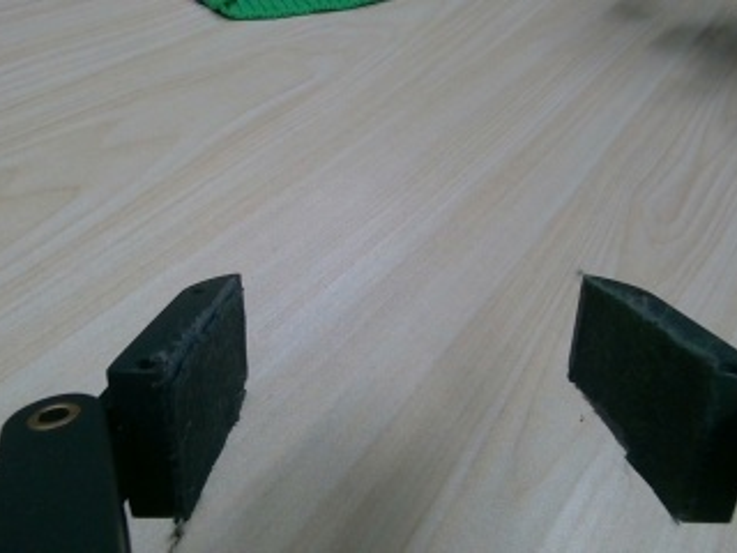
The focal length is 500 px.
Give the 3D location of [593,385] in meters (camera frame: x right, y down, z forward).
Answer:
(0.043, 0.021, 0.096)

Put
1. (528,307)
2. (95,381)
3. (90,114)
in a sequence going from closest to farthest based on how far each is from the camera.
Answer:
(95,381), (528,307), (90,114)

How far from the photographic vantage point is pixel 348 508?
12.4 centimetres

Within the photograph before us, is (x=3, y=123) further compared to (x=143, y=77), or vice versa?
(x=143, y=77)

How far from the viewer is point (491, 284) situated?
0.172m

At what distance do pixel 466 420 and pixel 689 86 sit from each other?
0.812 ft

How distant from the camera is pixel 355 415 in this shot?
0.452 ft

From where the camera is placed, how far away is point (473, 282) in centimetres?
17.2

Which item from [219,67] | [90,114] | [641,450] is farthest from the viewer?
[219,67]

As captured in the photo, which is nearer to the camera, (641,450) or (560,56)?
(641,450)

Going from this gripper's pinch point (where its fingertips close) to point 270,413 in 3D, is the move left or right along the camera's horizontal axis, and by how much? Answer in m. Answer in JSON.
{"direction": "left", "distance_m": 0.035}

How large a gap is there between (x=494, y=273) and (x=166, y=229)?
113 mm

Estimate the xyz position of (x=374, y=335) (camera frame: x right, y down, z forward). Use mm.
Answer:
(2, 18, 154)

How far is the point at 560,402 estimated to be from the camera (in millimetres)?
149

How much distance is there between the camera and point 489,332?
16.1 cm

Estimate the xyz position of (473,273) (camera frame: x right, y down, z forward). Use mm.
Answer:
(36, -1, 174)

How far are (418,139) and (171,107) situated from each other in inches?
4.04

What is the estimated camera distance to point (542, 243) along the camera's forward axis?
18.8cm

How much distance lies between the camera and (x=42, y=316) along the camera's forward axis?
0.142m

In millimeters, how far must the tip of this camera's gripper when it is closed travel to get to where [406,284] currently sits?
54

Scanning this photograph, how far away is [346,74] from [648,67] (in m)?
0.176

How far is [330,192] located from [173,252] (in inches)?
2.37

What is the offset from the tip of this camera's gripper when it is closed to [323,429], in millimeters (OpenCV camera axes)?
(-21, 34, 21)

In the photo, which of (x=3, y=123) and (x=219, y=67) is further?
(x=219, y=67)

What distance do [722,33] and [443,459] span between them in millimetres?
349

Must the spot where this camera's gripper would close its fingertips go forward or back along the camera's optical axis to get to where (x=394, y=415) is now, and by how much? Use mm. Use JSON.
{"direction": "forward", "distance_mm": 26}

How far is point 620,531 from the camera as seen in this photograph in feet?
0.424
